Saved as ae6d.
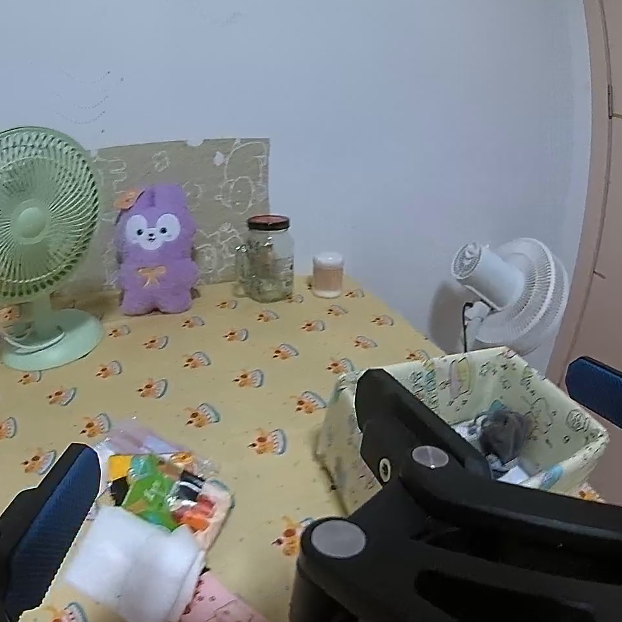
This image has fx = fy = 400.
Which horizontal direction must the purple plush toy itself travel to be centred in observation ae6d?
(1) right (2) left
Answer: 1
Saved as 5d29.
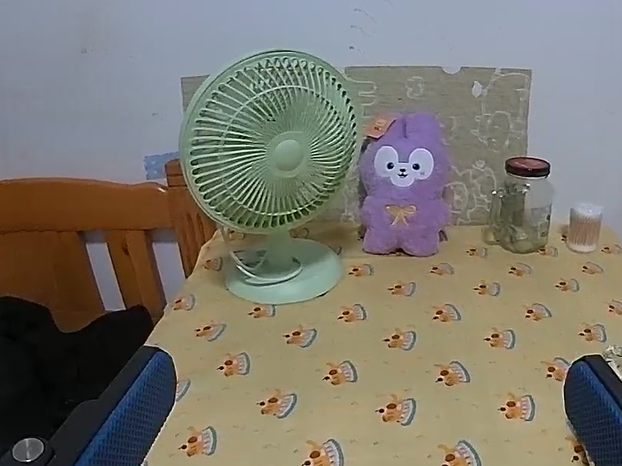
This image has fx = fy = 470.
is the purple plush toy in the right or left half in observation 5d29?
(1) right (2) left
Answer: 1
